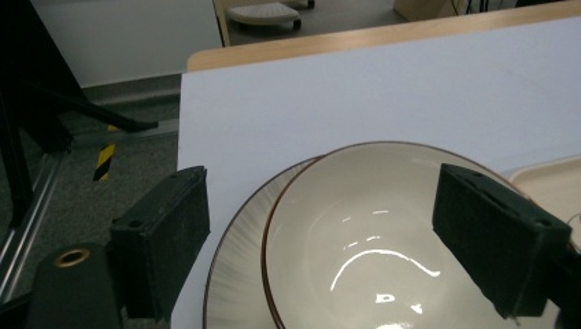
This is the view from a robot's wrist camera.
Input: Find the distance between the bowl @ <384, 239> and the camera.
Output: 0.187 meters from the camera.
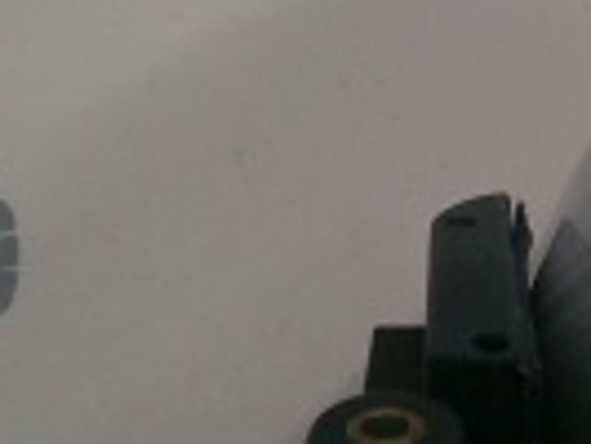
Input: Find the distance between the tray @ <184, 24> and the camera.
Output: 0.140 meters from the camera.
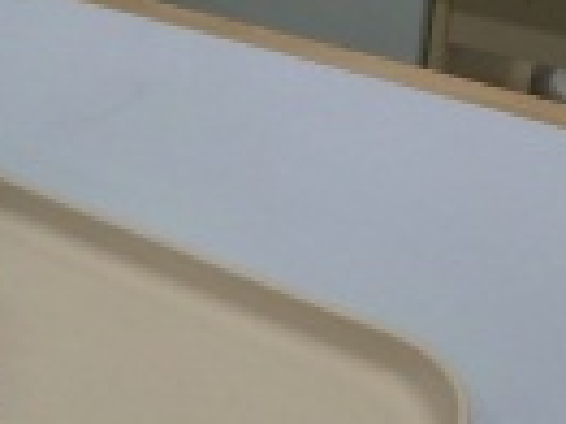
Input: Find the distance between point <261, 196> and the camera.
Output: 0.370 meters from the camera.
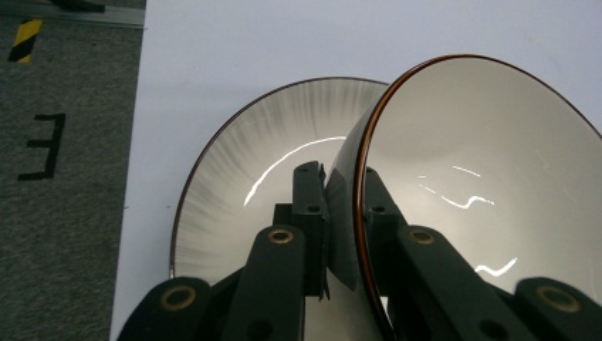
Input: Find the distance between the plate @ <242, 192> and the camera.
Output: 0.149 meters from the camera.
